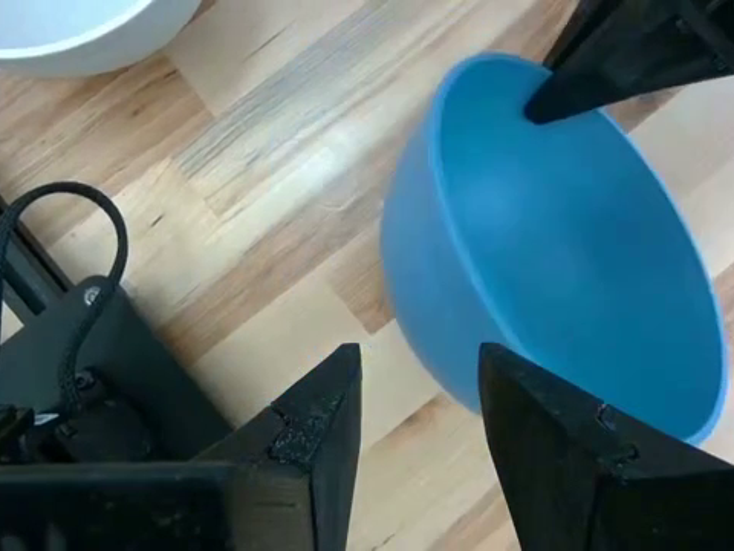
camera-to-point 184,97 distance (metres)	0.25
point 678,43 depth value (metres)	0.18
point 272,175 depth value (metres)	0.25
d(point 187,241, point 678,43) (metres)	0.23
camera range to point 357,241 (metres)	0.25
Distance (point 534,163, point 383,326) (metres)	0.11
